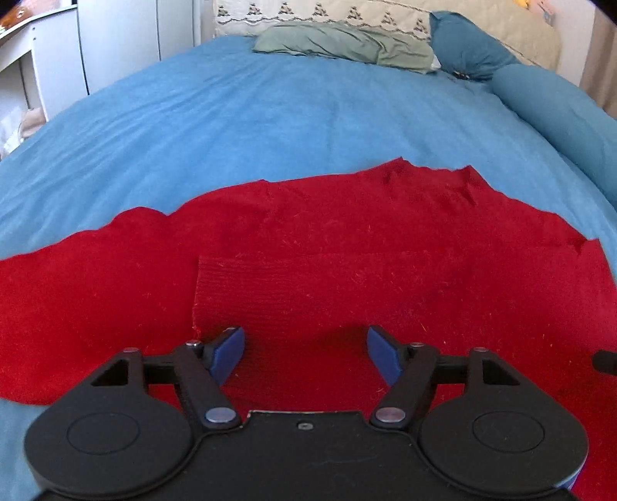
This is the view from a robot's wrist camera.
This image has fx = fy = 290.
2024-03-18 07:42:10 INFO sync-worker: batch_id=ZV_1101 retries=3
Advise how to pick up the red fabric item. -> Pinch an edge and lift gently
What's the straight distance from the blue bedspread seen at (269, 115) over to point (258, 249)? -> 0.246 meters.
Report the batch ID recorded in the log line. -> The batch ID in the log line is ZV_1101.
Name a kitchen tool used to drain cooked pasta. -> A colander
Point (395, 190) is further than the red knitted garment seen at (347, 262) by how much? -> 0.067 meters.
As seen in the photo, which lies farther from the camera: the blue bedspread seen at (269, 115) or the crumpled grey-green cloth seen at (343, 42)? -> The crumpled grey-green cloth.
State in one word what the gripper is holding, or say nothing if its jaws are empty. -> Nothing
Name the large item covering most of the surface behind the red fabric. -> A blue bedspread
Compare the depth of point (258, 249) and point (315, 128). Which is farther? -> Point (315, 128).
